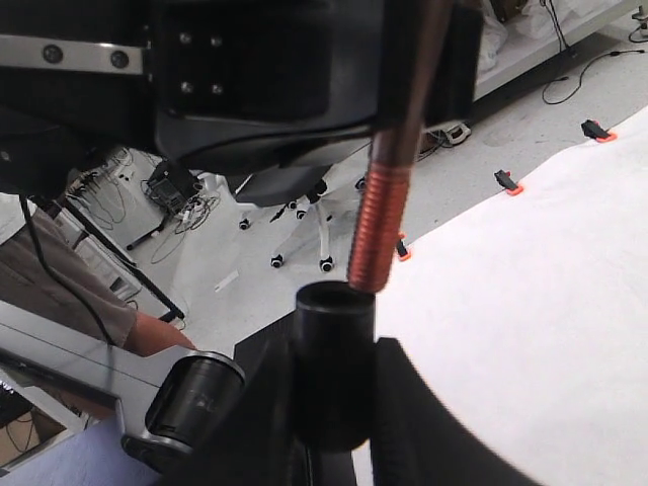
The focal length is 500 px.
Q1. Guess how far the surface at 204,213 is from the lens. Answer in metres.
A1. ~3.760 m.

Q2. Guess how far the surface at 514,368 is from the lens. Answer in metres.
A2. ~0.462 m.

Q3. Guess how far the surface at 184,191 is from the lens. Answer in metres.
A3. ~3.959 m.

